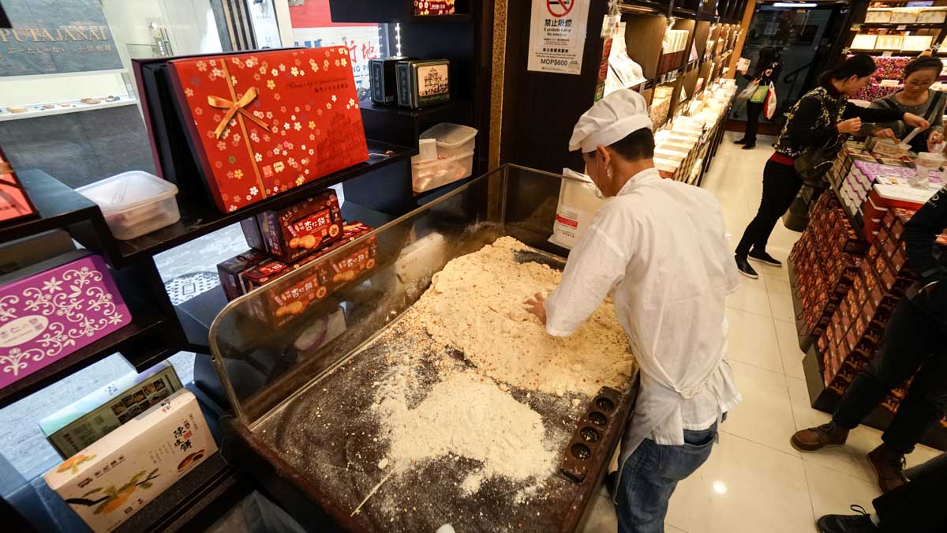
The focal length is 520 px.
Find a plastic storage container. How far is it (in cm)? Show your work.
Position in the image: (133, 203)
Endpoints: (76, 191), (179, 212)
Size in pixels = √((179 − 76)² + (212 − 191)²) = 105 px
Actual size ≈ 19.1 cm
Depth = focal length × actual size / size in pixels = 520 × 19.1 / 105 = 94.6 cm
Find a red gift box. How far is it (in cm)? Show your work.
Position in the image: (269, 118)
Endpoints: (185, 124), (360, 114)
Size in pixels = √((360 − 185)² + (124 − 114)²) = 175 px
Actual size ≈ 35.8 cm
Depth = focal length × actual size / size in pixels = 520 × 35.8 / 175 = 106.4 cm
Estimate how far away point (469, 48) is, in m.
1.574
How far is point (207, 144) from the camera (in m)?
0.971
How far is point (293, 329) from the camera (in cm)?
120.9
